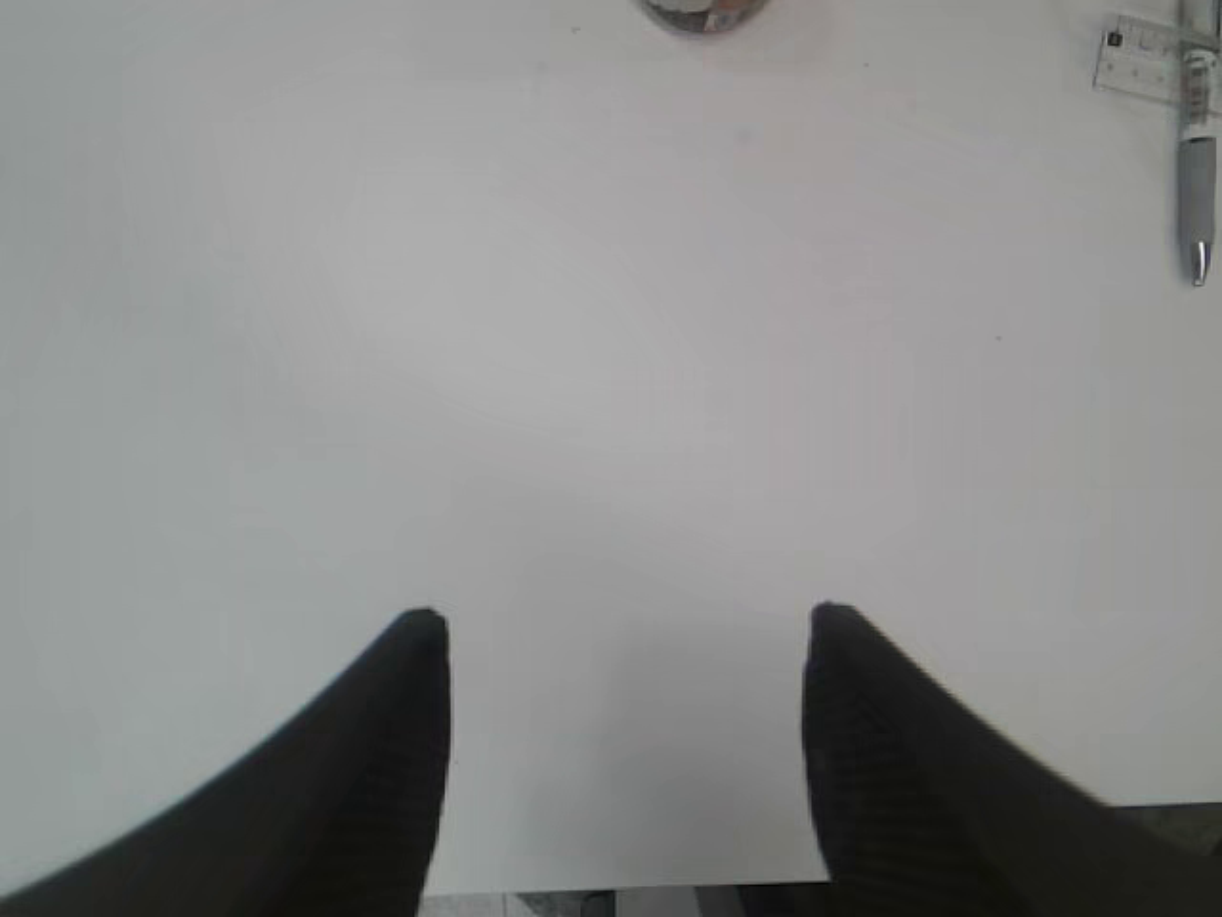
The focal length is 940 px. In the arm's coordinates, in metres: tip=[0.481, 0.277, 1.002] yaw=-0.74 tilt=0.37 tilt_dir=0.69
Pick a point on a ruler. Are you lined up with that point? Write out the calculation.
Ruler: pixel (1138, 52)
Where the gripper would land: (587, 509)
Error right in the picture: about 0.210 m
Error up in the picture: about 0.177 m
Picture right, in the arm's axes = (cos(yaw), sin(yaw)) = (cos(-0.74), sin(-0.74)) = (0.738, -0.674)
Picture up, in the arm's axes = (-sin(yaw), cos(yaw)) = (0.674, 0.738)
Move = error right * picture right + error up * picture up = 0.210 * (0.738, -0.674) + 0.177 * (0.674, 0.738) = (0.274, -0.011) m
Target = tip + move = (0.481, 0.277) + (0.274, -0.011) = (0.755, 0.266) m
Distance to move = sqrt(0.274^2 + (-0.011)^2) = 0.274 m
Lined up (within 0.02 m)? 0.274 >= 0.02, so no
